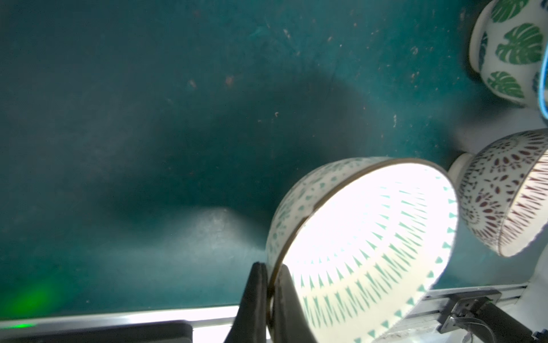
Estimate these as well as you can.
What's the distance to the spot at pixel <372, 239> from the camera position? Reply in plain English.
The camera sees the spot at pixel <372, 239> at a depth of 14.1 centimetres.

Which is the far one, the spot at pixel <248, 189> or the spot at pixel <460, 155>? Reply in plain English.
Checking the spot at pixel <248, 189> against the spot at pixel <460, 155>, the farther from the camera turns out to be the spot at pixel <460, 155>.

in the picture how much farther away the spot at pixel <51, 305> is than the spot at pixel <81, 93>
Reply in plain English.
The distance from the camera to the spot at pixel <51, 305> exceeds that to the spot at pixel <81, 93> by 2.1 centimetres.

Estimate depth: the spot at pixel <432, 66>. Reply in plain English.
The distance from the camera to the spot at pixel <432, 66> is 15.1 centimetres.

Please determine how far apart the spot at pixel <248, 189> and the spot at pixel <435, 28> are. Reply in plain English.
The vector from the spot at pixel <248, 189> to the spot at pixel <435, 28> has a length of 17.5 centimetres.

